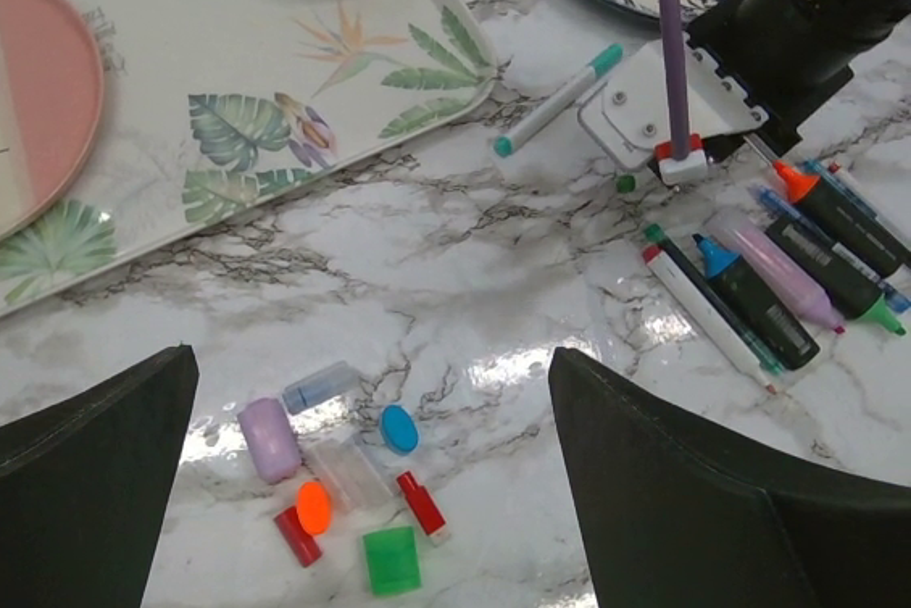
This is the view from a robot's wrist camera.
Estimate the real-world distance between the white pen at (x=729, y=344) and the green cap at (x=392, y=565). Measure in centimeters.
The distance is about 23.4 cm.
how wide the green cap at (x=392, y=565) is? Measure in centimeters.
About 2.5 cm, judging by the image.
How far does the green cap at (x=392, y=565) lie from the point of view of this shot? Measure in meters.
Roughly 0.323 m.
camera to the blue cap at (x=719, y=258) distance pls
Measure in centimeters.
Its depth is about 38.7 cm.
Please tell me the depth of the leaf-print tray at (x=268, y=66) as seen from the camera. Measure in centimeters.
It's roughly 41.7 cm from the lens.
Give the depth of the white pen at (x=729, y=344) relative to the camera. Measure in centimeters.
The depth is 37.6 cm.
